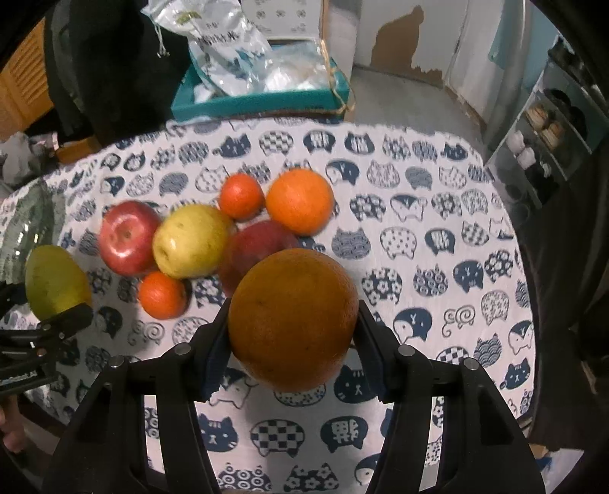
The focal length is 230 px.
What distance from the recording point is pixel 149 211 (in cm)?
18.4

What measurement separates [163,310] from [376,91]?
137.9cm

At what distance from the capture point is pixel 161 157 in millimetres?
263

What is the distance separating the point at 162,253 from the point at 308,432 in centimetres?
18.2

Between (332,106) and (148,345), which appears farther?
(332,106)

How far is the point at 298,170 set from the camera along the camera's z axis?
20.5cm

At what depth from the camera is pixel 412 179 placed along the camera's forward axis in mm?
257

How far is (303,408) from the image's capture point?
0.507ft

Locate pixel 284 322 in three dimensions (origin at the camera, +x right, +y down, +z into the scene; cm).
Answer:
(-0.3, 2.5, 7.5)

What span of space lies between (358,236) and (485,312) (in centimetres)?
16.7

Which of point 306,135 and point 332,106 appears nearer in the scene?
point 306,135

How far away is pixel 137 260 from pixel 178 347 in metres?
0.138

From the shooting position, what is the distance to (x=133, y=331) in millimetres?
182

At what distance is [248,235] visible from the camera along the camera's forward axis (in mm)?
165

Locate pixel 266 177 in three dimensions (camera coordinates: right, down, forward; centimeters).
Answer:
(-3.2, -7.8, 25.9)

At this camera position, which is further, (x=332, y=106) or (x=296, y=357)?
(x=332, y=106)

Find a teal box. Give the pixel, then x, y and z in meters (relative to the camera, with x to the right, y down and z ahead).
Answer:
[263,103], at (-0.057, -0.264, 0.373)

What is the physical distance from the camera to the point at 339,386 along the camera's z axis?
0.548 ft
